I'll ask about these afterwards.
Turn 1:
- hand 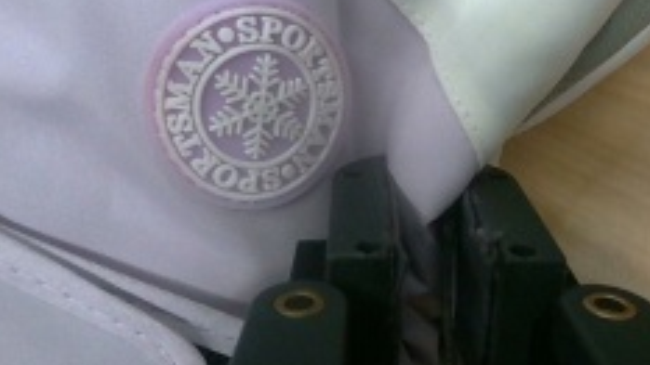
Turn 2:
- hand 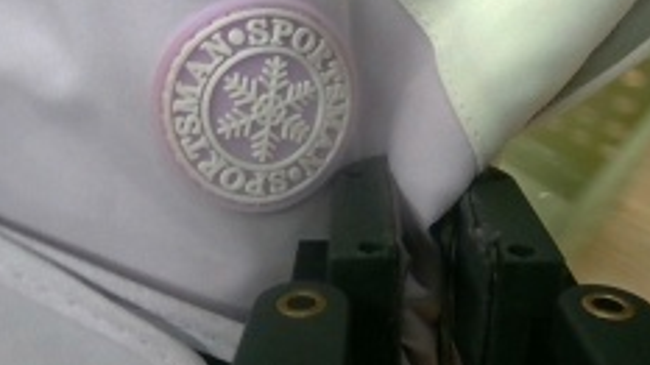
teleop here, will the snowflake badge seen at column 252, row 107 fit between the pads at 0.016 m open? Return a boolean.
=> False
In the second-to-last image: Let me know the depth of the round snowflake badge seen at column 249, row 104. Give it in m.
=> 0.085 m
